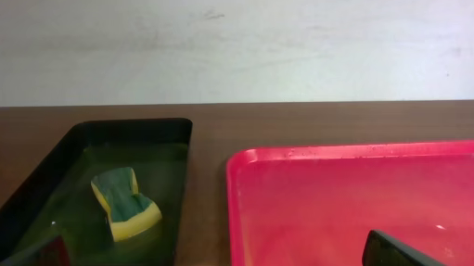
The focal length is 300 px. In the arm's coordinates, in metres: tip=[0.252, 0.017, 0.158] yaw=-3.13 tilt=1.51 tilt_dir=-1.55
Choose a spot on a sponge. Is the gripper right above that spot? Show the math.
Sponge: pixel (134, 211)
Going straight down, the gripper lands: below the picture
Offset right in the picture ≈ -0.092 m
Offset up in the picture ≈ 0.170 m
Picture right, in the arm's axes = (cos(yaw), sin(yaw)) = (cos(-3.13), sin(-3.13)) = (-1.000, -0.012)
Picture up, in the arm's axes = (-sin(yaw), cos(yaw)) = (0.012, -1.000)
Move = offset right × picture right + offset up × picture up = -0.092 × (-1.000, -0.012) + 0.170 × (0.012, -1.000) = (0.094, -0.169) m
New position = tip + move = (0.252, 0.017) + (0.094, -0.169) = (0.346, -0.152) m
Distance to move = √(0.094² + (-0.169)²) = 0.193 m
Lined up (within 0.02 m)? 0.193 ≥ 0.02, so no
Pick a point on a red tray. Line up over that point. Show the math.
Red tray: pixel (426, 192)
Going straight down, the gripper lands: below the picture
Offset right in the picture ≈ 0.250 m
Offset up in the picture ≈ 0.223 m
Picture right, in the arm's axes = (cos(yaw), sin(yaw)) = (cos(-3.13), sin(-3.13)) = (-1.000, -0.012)
Picture up, in the arm's axes = (-sin(yaw), cos(yaw)) = (0.012, -1.000)
Move = offset right × picture right + offset up × picture up = 0.250 × (-1.000, -0.012) + 0.223 × (0.012, -1.000) = (-0.247, -0.226) m
New position = tip + move = (0.252, 0.017) + (-0.247, -0.226) = (0.005, -0.209) m
Distance to move = √((-0.247)² + (-0.226)²) = 0.335 m
Lined up already (within 0.02 m)? 0.335 ≥ 0.02, so no
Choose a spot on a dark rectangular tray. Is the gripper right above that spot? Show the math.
Dark rectangular tray: pixel (51, 207)
Going straight down, the gripper lands: below the picture
Offset right in the picture ≈ -0.210 m
Offset up in the picture ≈ 0.211 m
Picture right, in the arm's axes = (cos(yaw), sin(yaw)) = (cos(-3.13), sin(-3.13)) = (-1.000, -0.012)
Picture up, in the arm's axes = (-sin(yaw), cos(yaw)) = (0.012, -1.000)
Move = offset right × picture right + offset up × picture up = -0.210 × (-1.000, -0.012) + 0.211 × (0.012, -1.000) = (0.213, -0.208) m
New position = tip + move = (0.252, 0.017) + (0.213, -0.208) = (0.465, -0.191) m
Distance to move = √(0.213² + (-0.208)²) = 0.298 m
Lined up (within 0.02 m)? 0.298 ≥ 0.02, so no
